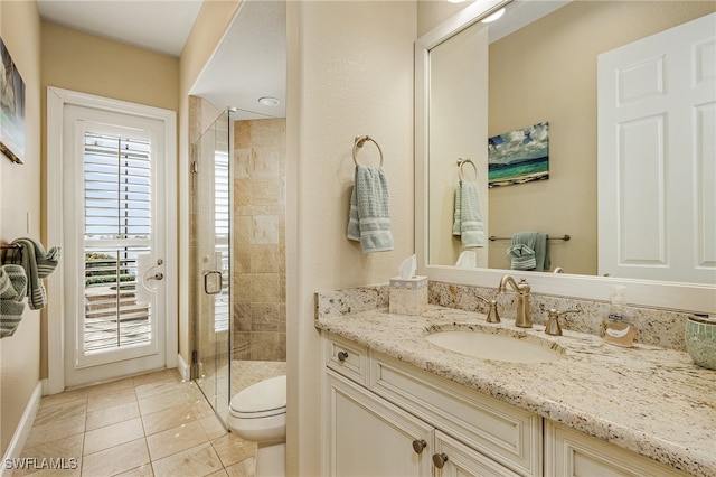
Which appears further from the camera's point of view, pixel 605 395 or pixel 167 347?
pixel 167 347

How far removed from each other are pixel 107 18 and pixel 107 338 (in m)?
2.43

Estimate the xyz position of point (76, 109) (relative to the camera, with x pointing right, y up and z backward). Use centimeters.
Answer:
(-217, 100, -260)

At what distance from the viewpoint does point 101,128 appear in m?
2.69

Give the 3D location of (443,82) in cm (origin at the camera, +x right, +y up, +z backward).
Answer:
(40, 73, -157)

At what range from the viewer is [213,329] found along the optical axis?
2.39m

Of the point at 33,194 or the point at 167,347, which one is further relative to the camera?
the point at 167,347

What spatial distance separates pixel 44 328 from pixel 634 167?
352cm

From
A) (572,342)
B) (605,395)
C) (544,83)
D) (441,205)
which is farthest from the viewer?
(441,205)

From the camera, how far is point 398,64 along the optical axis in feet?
5.17

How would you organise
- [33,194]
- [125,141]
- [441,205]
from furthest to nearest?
[125,141] → [33,194] → [441,205]

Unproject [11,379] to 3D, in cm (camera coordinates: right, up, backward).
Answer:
(-173, -70, -169)

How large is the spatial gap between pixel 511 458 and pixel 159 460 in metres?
1.82

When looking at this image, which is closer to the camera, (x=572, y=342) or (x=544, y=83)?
(x=572, y=342)

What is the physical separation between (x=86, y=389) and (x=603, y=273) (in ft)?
11.1

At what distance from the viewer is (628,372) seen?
0.76 metres

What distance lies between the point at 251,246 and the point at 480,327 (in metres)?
2.24

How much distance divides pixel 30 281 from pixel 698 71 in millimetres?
2481

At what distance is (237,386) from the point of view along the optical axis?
2.21 meters

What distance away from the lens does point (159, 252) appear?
9.56ft

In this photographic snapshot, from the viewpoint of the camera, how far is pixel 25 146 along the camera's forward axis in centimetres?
191

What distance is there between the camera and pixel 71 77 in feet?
8.42

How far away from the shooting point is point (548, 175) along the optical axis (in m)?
1.20
